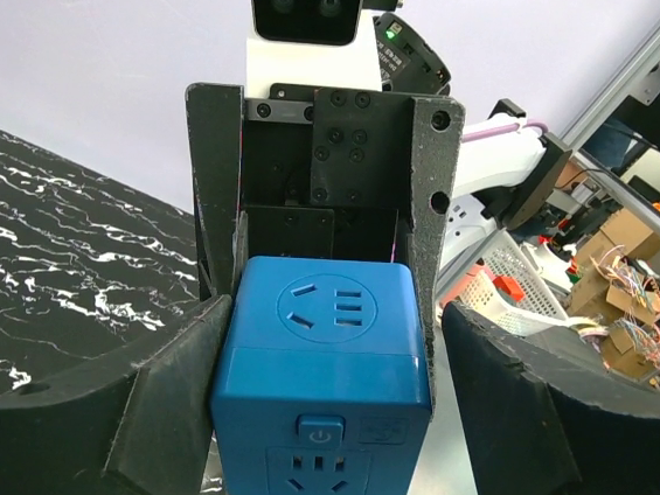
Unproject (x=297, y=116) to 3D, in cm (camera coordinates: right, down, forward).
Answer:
(-1.4, -5.5, 19.3)

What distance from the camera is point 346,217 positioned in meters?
0.22

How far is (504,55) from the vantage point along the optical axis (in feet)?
2.29

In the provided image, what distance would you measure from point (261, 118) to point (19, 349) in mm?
441

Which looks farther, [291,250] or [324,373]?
[291,250]

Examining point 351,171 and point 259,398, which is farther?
point 351,171

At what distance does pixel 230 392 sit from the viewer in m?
0.12

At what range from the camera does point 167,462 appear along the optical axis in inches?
3.76

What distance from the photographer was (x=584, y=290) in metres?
3.56

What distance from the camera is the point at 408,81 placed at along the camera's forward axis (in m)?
0.25

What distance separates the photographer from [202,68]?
2.352 feet

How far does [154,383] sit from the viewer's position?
88mm

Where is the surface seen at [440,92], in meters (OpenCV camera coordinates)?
(0.066, -0.092, 0.270)

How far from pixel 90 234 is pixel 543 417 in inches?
26.88

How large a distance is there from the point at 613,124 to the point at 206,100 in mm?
896

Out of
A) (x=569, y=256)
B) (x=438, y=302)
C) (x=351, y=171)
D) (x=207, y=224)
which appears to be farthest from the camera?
(x=569, y=256)

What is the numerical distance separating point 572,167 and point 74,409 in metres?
1.05

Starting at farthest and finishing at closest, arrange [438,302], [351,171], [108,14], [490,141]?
[438,302]
[108,14]
[490,141]
[351,171]

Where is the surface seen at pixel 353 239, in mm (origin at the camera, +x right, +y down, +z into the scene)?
(11, -4, 221)

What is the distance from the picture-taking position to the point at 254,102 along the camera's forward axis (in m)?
0.19

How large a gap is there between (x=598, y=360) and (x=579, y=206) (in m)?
2.75

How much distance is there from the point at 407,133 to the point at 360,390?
11.6 centimetres

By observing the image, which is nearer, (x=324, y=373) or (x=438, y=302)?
(x=324, y=373)
